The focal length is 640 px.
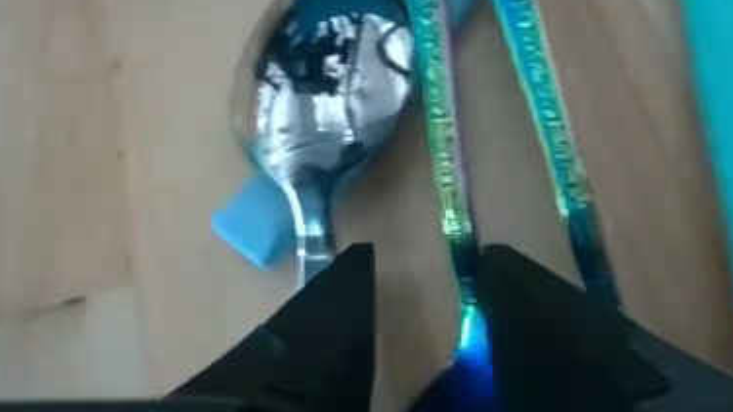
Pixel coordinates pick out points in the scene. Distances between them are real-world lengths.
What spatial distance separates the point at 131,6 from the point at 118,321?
7.2 centimetres

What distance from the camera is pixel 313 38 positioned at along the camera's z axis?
0.390 ft

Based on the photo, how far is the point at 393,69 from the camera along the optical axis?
118 mm

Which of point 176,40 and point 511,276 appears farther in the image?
point 176,40

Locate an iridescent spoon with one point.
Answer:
[431,96]

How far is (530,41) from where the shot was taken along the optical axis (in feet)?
0.394

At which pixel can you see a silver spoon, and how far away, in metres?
[325, 67], 0.117 metres

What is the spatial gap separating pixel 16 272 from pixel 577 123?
12.1 centimetres

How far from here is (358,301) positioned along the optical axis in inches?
3.32

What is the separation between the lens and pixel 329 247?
0.118 meters

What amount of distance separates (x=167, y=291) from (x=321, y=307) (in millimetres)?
60

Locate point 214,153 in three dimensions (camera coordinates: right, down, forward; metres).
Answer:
(-0.033, -0.011, 0.135)

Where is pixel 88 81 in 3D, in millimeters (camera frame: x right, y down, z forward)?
(-63, -28, 142)

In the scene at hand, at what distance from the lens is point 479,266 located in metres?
0.116

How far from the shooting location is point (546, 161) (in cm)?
12.1

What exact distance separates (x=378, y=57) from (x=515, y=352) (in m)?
0.059

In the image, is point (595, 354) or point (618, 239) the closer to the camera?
point (595, 354)

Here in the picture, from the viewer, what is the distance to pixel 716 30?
121mm

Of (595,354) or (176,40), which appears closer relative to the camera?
(595,354)
